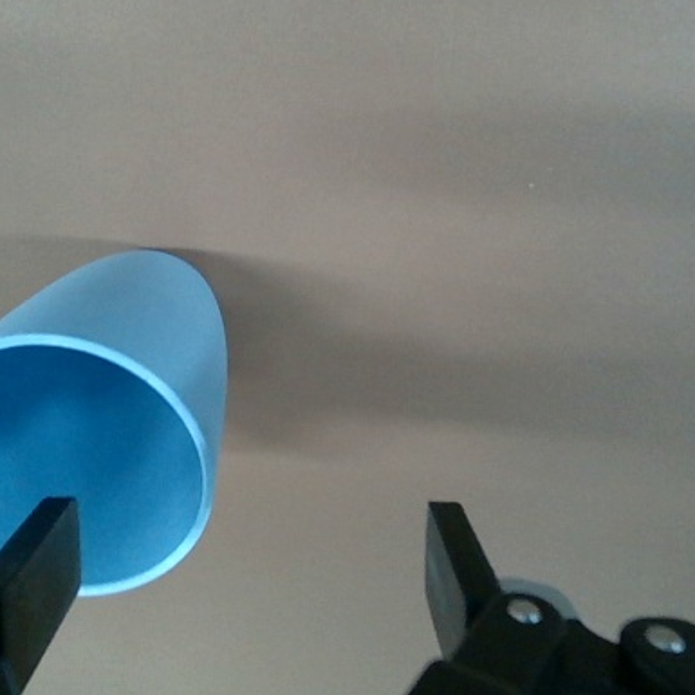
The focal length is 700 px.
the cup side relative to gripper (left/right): Left
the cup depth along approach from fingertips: 3.0 inches
